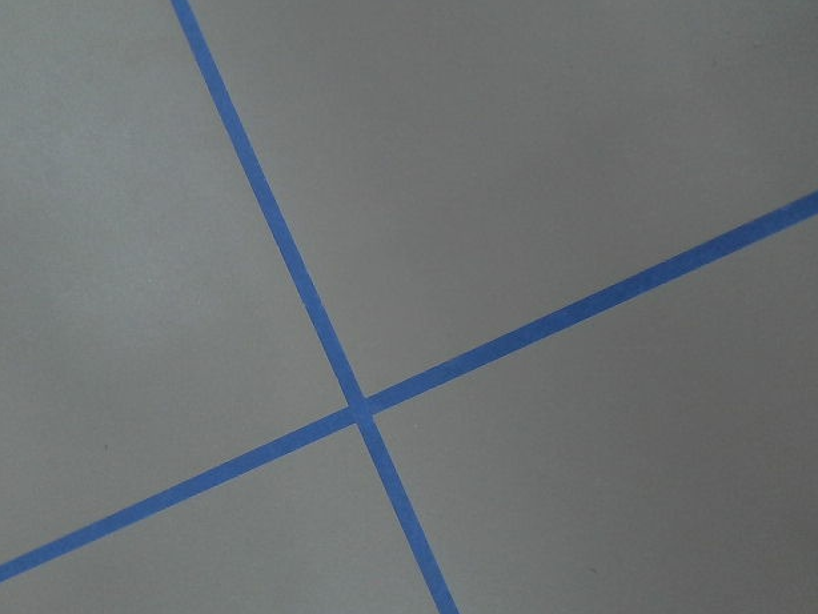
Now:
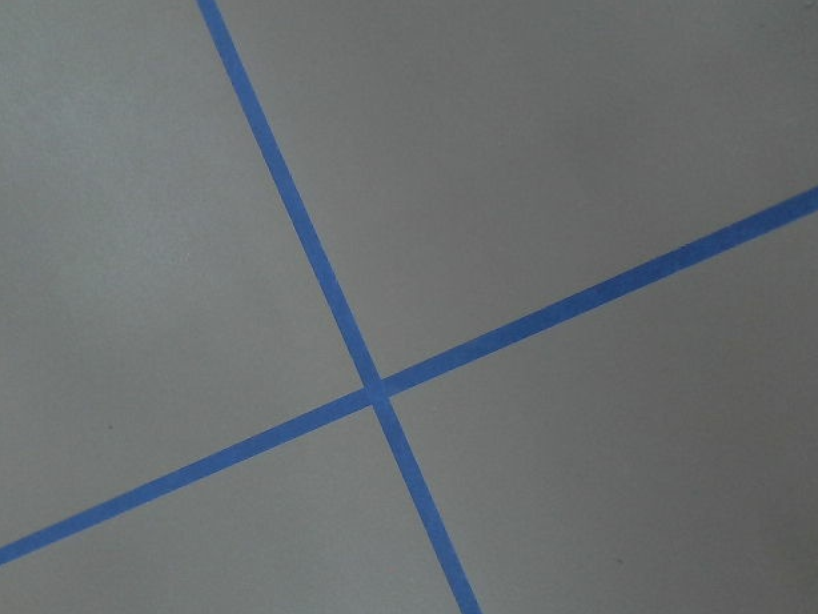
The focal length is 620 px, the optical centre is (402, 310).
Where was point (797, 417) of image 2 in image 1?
[756, 430]
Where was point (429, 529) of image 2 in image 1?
[412, 542]
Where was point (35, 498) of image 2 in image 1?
[33, 517]
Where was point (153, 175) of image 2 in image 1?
[148, 206]
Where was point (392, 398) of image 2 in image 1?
[375, 416]
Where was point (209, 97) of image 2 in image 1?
[201, 133]
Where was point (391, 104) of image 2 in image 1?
[371, 138]
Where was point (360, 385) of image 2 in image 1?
[344, 404]
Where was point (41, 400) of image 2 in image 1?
[40, 421]
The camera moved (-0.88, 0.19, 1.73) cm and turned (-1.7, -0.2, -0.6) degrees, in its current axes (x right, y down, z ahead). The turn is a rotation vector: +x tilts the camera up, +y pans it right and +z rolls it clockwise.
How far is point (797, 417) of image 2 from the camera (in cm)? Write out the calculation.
In image 1: (756, 430)
Lens distortion: small
Without the rotation = (756, 430) rotated by (1.7, 0.2, 0.6) degrees = (756, 415)
Parallax in x = 756 - 797 = -41 px
Pixels from centre = 756 - 402 = 354 px
Depth = (focal length × move right - pixels from centre × move ahead) / parallax = (620 × (-0.88) - 354 × 1.73) / (-41) = (-545.6 - 612.42) / (-41) = -1158.02 / (-41) = 28.2 cm
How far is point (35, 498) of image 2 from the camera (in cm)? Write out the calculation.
In image 1: (33, 517)
Lens distortion: small
Without the rotation = (33, 517) rotated by (1.7, 0.2, 0.6) degrees = (37, 493)
Parallax in y = 493 - 498 = -5 px, too small to triangulate
Depth ≈ 37.3 cm
